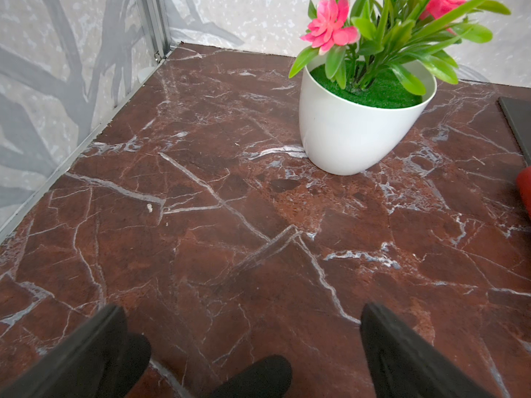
1. I need to line up with the small potted plant @ (360, 125). How far sideways? Report lengths in cm. A rough figure will do.
right 8
2. In the gripper's frame of reference, is the small potted plant @ (360, 125) up or down from the jaws' axis, and how much? Report lengths in cm. A rough figure will do.
up 4
3. Along the gripper's pointing direction, would the small potted plant @ (360, 125) lie beyond a 7.2 centimeters advance? Yes or no?
Yes
